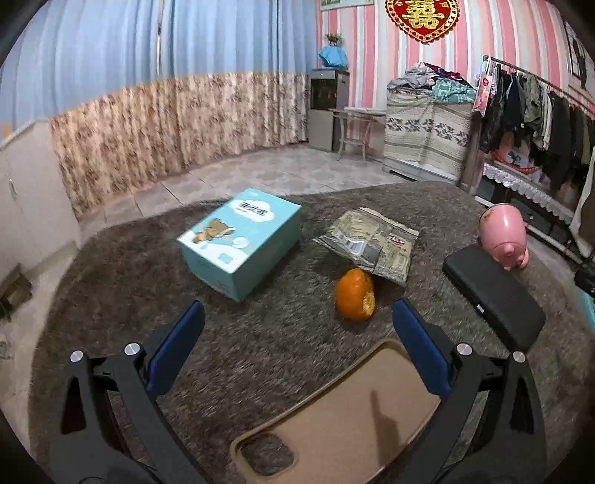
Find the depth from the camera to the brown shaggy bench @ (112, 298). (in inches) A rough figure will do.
7 inches

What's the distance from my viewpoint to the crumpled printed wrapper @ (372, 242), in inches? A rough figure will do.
9 inches

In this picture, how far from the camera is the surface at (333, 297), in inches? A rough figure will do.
8 inches

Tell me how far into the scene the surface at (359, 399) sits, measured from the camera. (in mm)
129 millimetres

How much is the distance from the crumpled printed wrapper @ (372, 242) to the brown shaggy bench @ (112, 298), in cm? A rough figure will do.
29 centimetres

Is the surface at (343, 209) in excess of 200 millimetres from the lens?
yep

